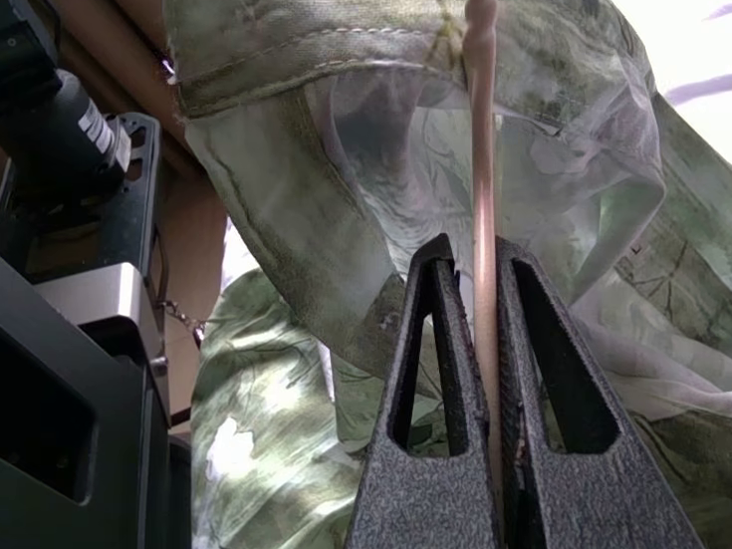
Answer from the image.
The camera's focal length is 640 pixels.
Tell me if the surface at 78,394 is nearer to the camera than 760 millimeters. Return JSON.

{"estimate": true}

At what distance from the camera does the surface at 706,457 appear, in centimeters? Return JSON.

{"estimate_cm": 19.5}

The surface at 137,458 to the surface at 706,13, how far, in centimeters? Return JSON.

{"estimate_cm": 48.6}

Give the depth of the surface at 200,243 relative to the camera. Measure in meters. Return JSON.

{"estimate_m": 1.683}

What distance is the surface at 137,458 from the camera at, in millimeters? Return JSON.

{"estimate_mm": 446}

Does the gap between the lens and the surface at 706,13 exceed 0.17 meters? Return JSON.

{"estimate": true}

